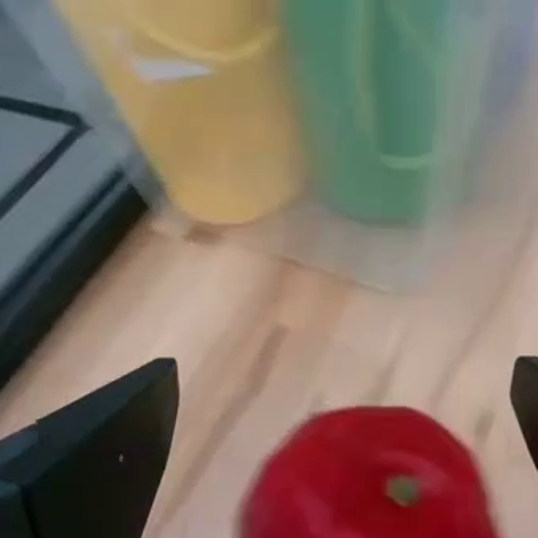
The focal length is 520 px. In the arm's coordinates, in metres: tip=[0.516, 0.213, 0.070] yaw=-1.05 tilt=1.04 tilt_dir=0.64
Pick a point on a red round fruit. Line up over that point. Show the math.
Red round fruit: at (376, 495)
Where the gripper would land: (366, 419)
Error right in the image: about 0.002 m
Error up in the image: about -0.019 m
Image right, in the arm's axes = (cos(yaw), sin(yaw)) = (cos(-1.05), sin(-1.05)) = (0.498, -0.867)
Image up, in the arm's axes = (-sin(yaw), cos(yaw)) = (0.867, 0.498)
Move = error right * image right + error up * image up = 0.002 * (0.498, -0.867) + (-0.019) * (0.867, 0.498) = (-0.015, -0.011) m
Goal = tip + move = (0.516, 0.213) + (-0.015, -0.011) = (0.501, 0.202) m
Distance to move = sqrt((-0.015)^2 + (-0.011)^2) = 0.019 m
Already lined up (within 0.02 m)? 0.019 < 0.02, so yes
